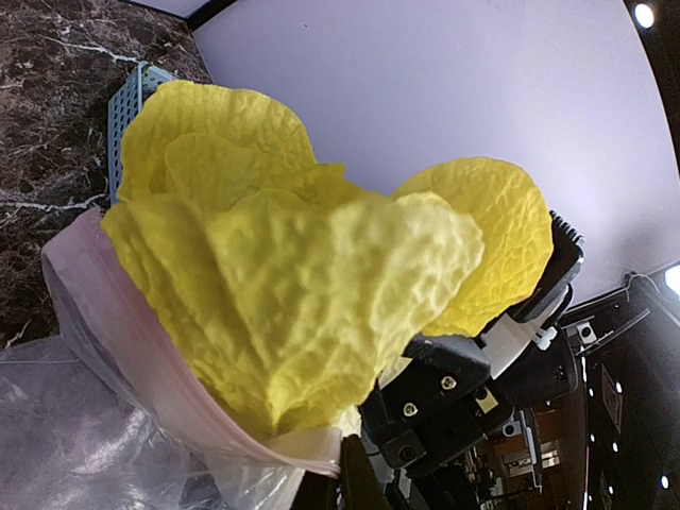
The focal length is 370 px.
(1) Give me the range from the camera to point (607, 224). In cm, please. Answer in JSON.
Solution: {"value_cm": 65.7}
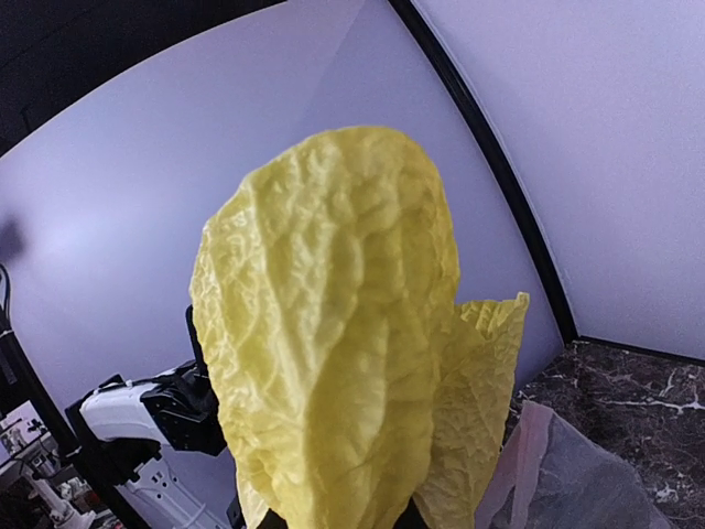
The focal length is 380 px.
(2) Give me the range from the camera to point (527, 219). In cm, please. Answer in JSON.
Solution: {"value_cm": 73.7}
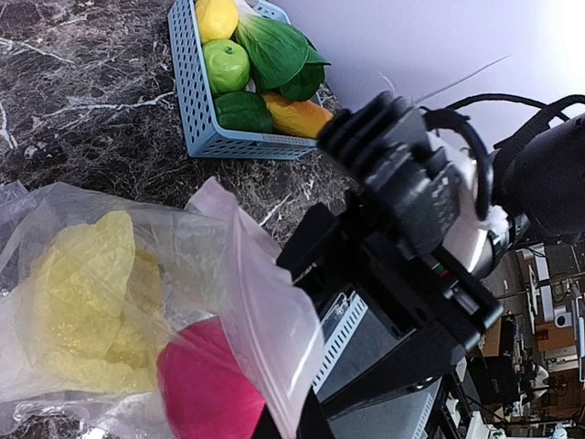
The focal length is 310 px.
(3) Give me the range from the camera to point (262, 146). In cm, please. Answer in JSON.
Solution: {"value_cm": 38.8}
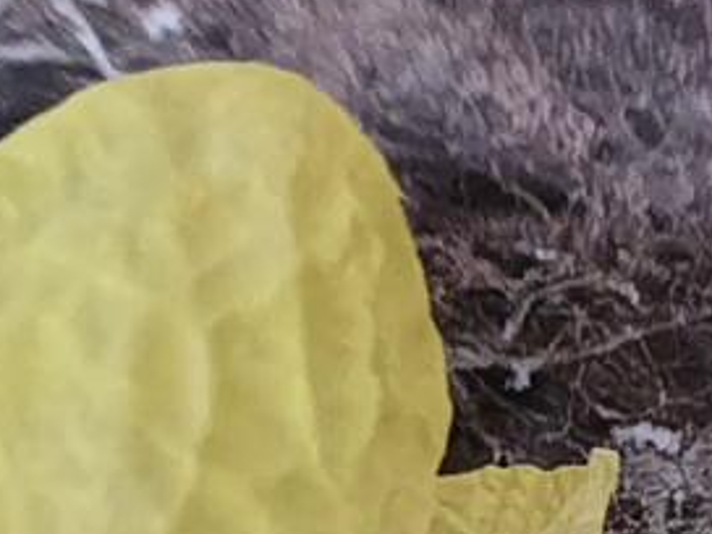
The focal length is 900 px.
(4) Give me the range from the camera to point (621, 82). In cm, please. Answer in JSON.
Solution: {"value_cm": 19.4}
